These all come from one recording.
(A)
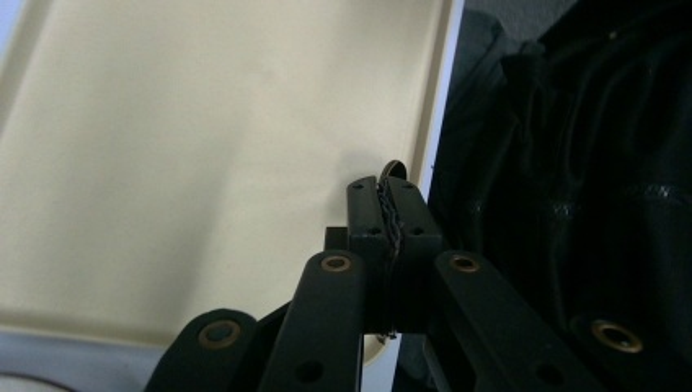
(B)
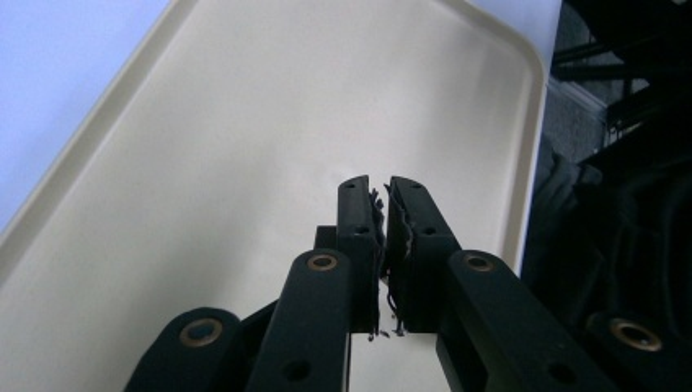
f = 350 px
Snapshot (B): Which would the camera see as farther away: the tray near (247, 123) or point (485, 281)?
The tray near (247, 123).
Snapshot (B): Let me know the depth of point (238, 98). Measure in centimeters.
21.7 centimetres.
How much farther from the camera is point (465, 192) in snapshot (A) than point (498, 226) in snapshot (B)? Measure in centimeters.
4.8 centimetres.
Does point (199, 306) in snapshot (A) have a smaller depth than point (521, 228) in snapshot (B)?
Yep.
